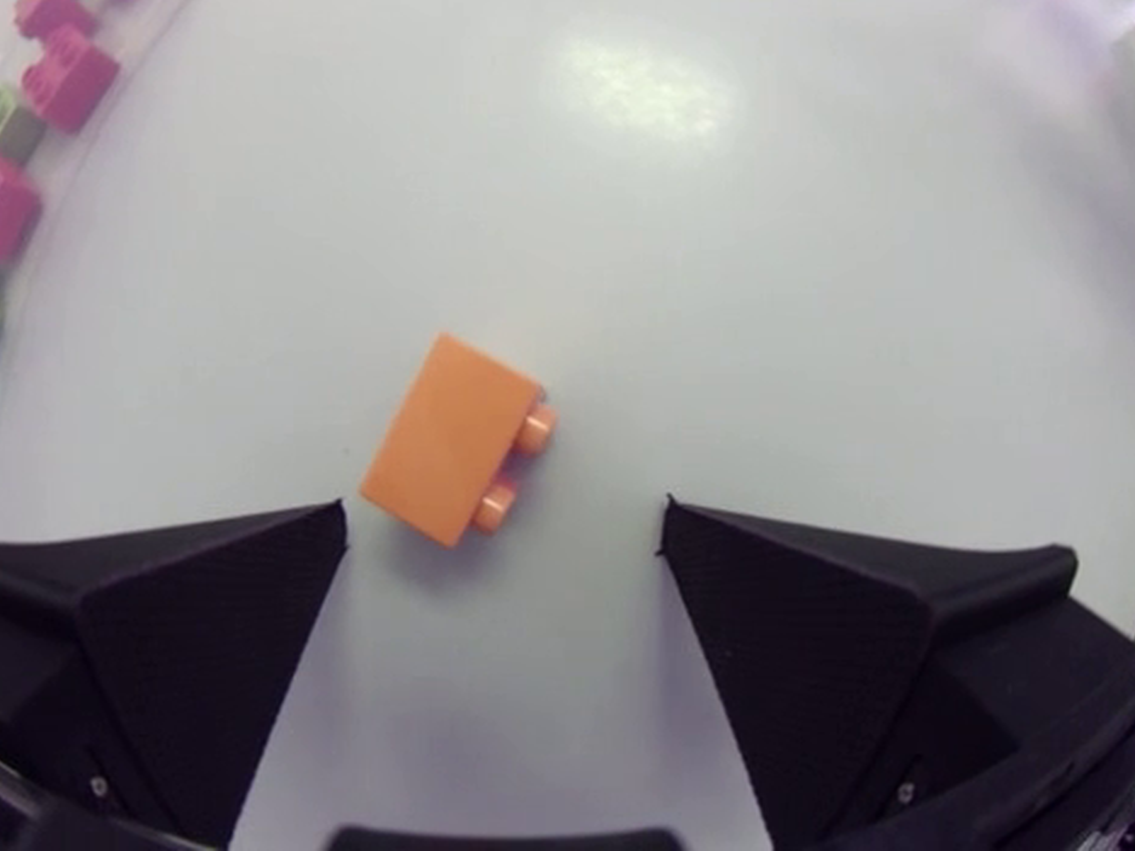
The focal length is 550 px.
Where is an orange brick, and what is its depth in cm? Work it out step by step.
Pixel: (454, 440)
Edges: (417, 532), (505, 365)
Size in the image = √((505 - 417)² + (532 - 365)²) = 189 px
Actual size ≈ 3.3 cm
Distance = focal length × actual size / size in the image = 550 × 3.3 / 189 = 9.6 cm
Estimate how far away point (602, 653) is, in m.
0.113
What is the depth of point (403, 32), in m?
0.128
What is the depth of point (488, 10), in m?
0.125
